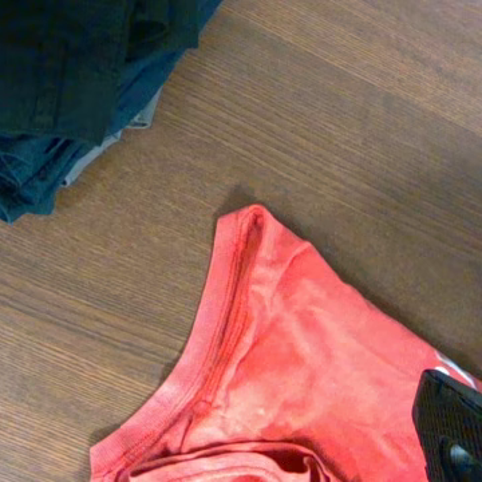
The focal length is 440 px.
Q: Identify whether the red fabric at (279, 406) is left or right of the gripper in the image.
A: right
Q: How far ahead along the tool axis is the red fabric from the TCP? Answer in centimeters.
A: approx. 14.9 cm
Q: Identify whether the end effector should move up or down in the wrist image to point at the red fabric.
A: down
